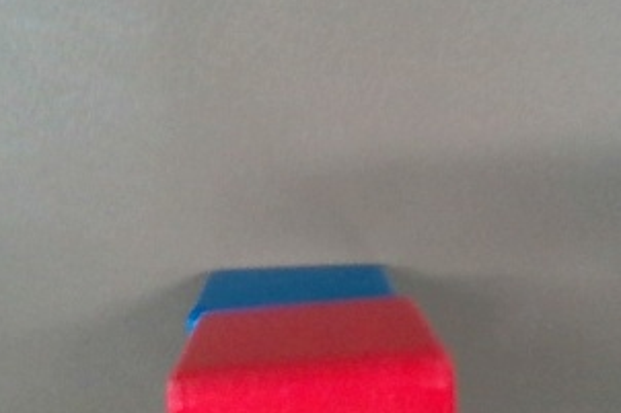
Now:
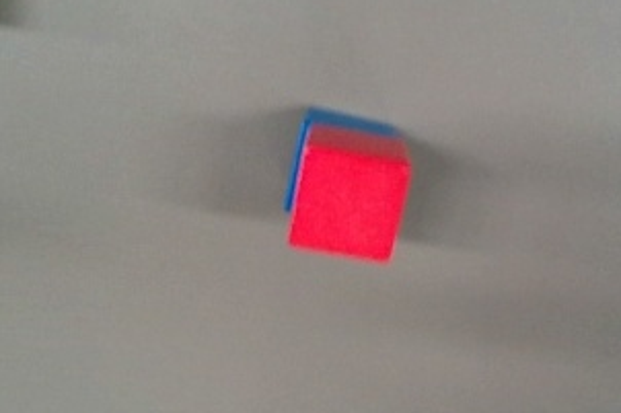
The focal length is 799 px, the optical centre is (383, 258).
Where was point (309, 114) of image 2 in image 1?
[209, 285]
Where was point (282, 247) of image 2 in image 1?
out of view
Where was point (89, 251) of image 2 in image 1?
out of view
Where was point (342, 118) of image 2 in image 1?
[274, 282]
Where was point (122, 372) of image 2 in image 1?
out of view
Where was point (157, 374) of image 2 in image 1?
out of view
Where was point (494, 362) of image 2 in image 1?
out of view
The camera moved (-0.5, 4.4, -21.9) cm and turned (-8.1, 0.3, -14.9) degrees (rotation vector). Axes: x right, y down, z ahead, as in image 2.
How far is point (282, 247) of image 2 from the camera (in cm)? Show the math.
Same point in image 1: out of view, so can't triangulate
Estimated depth ≈ 46.9 cm
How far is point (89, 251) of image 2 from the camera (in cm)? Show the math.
Same point in image 1: out of view, so can't triangulate
Estimated depth ≈ 46.6 cm
